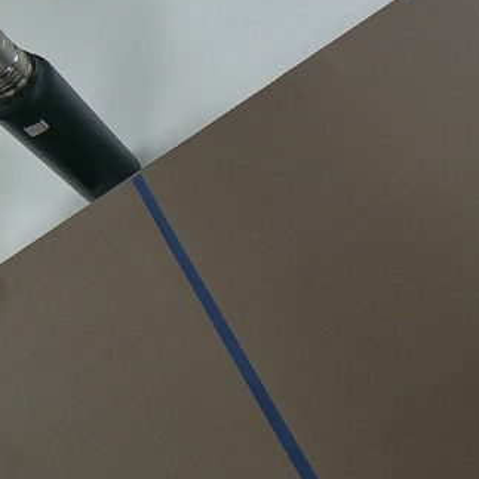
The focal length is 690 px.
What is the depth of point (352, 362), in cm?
51.3
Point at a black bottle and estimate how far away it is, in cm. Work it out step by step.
Location: (25, 94)
Edge pixels: (18, 138), (69, 87)
Size in pixels = sqrt((69 - 18)^2 + (138 - 87)^2) = 72 px
True size ≈ 6.6 cm
Distance from the camera = focal length * true size / size in pixels = 690 * 6.6 / 72 = 63.2 cm
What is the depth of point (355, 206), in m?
0.568
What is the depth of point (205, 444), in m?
0.514
